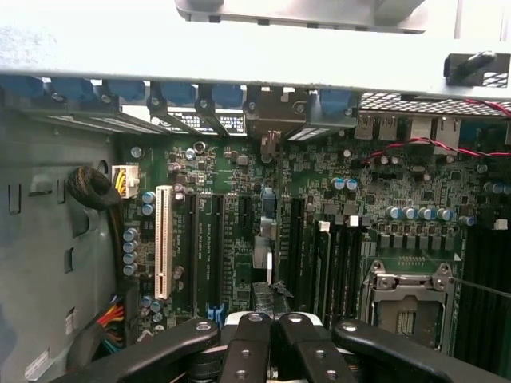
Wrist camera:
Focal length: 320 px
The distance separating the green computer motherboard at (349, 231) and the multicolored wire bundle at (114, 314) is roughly 0.181 meters.
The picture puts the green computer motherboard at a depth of 0.241 meters.
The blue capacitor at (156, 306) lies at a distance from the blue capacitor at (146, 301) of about 0.009 meters.
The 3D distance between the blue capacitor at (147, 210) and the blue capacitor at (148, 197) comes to 0.010 meters.
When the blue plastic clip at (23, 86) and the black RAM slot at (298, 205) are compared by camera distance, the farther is the black RAM slot.
